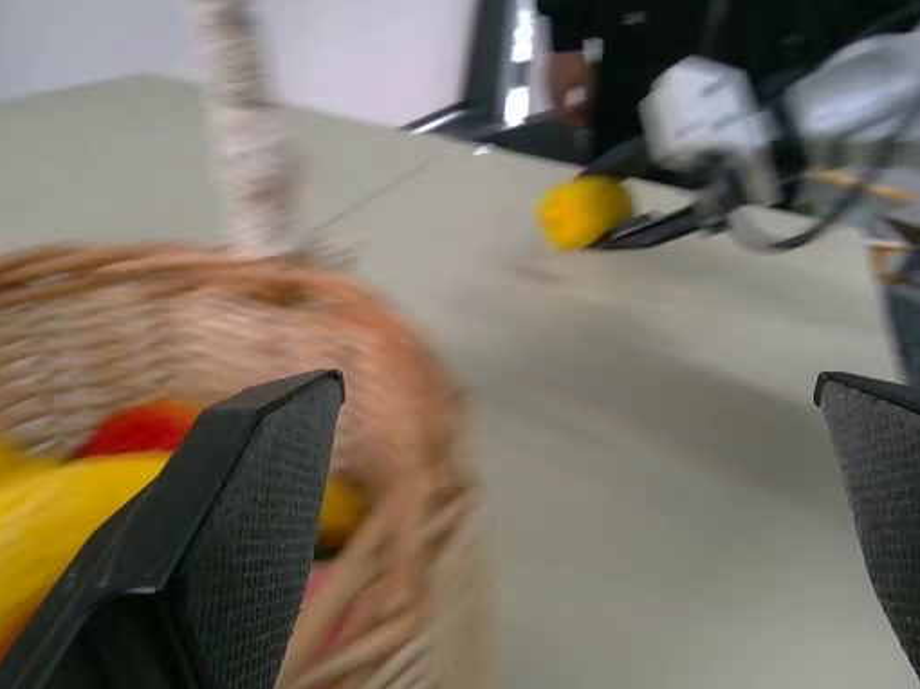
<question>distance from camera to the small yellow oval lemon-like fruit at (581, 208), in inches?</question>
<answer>Looks like 17.4 in.</answer>
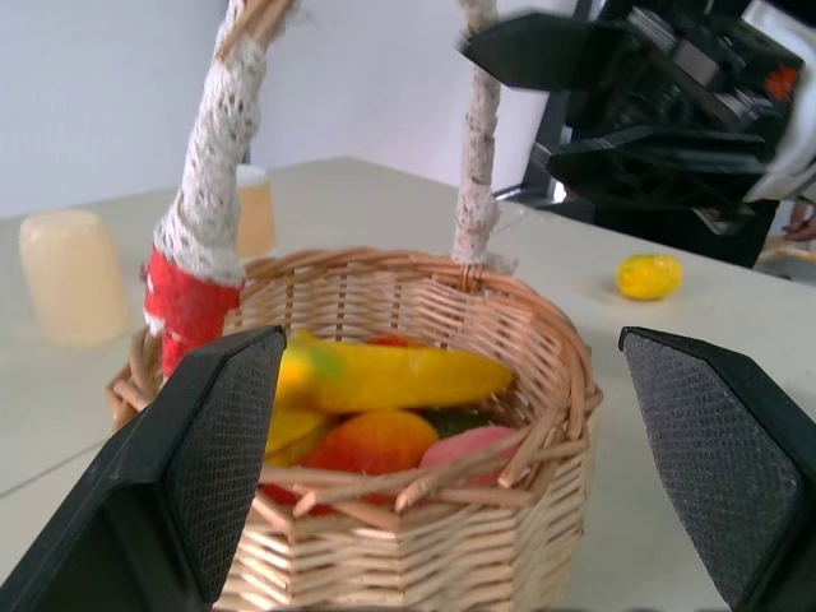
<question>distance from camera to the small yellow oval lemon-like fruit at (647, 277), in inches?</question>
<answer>Looks like 19.4 in.</answer>
